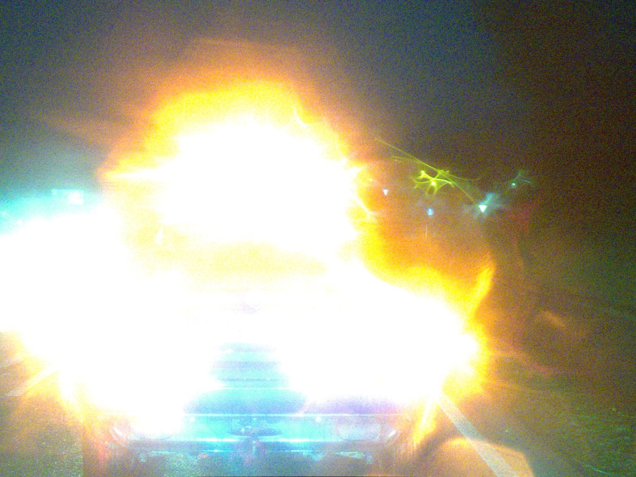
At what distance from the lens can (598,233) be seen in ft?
119

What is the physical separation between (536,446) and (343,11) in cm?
369

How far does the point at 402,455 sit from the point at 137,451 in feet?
4.15

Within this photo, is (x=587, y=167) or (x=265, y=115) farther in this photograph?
(x=587, y=167)

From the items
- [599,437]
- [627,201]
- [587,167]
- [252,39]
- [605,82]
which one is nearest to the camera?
[252,39]

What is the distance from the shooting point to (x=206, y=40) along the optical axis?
643 centimetres

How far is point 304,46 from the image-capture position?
6297mm

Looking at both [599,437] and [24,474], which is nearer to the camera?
[24,474]

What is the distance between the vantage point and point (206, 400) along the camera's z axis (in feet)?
20.7

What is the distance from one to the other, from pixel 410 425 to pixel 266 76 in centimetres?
178

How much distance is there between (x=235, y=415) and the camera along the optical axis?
6.34 metres

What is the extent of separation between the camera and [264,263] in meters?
6.40

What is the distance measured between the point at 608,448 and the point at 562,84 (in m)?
30.7

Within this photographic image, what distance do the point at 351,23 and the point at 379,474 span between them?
2.31m

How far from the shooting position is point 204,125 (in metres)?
6.37

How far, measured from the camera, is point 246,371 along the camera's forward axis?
6.39 meters

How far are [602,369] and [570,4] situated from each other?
90.7 feet

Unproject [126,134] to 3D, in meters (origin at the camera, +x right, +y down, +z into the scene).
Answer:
(-0.89, -0.48, 6.30)

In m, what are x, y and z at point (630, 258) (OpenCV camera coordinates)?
(6.90, 0.45, 30.22)

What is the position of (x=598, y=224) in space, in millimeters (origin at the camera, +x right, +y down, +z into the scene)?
(7595, -376, 37052)

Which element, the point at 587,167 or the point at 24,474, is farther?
the point at 587,167

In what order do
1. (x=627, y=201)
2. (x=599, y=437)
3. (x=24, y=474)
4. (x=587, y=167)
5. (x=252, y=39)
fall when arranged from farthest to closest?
(x=587, y=167) > (x=627, y=201) > (x=599, y=437) > (x=24, y=474) > (x=252, y=39)

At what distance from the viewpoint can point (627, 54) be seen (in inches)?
1317
